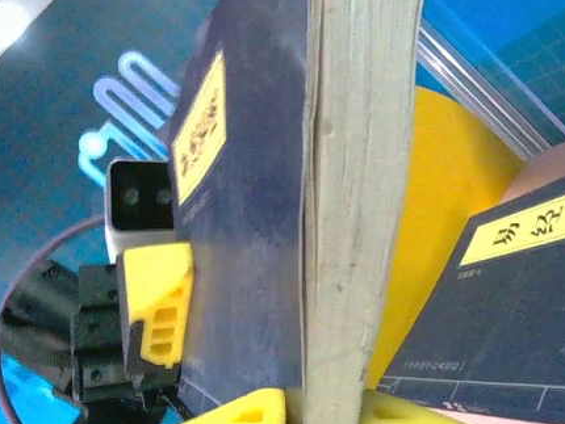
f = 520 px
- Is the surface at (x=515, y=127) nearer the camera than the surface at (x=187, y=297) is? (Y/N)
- N
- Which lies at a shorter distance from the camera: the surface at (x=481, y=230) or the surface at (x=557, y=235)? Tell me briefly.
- Closer: the surface at (x=557, y=235)
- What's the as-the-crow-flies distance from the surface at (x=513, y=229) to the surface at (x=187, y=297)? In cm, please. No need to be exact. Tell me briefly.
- 18 cm or so.
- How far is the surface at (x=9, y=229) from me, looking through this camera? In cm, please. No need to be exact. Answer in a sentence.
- The surface at (x=9, y=229) sits about 76 cm away.
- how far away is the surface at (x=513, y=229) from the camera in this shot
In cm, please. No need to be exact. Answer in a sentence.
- That's 27 cm.
